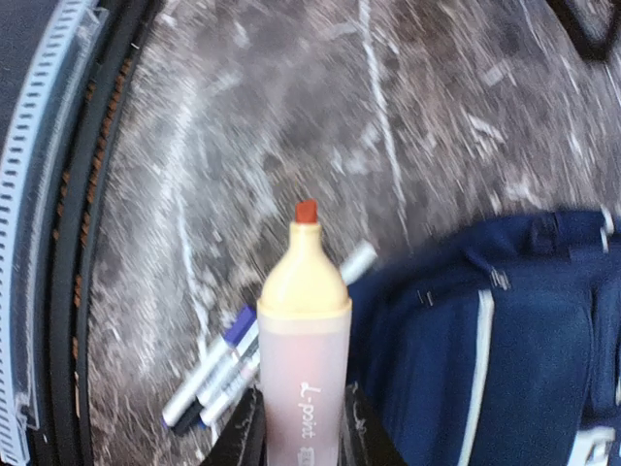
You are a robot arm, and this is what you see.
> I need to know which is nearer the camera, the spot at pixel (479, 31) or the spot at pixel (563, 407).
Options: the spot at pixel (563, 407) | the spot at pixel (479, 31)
the spot at pixel (563, 407)
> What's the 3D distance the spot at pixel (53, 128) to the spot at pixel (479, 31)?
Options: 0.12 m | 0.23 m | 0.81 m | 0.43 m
0.43 m
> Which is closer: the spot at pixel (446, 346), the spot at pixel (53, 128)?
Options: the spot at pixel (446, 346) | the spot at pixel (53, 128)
the spot at pixel (446, 346)
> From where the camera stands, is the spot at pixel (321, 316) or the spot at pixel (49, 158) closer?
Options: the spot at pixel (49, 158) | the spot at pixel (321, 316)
the spot at pixel (321, 316)
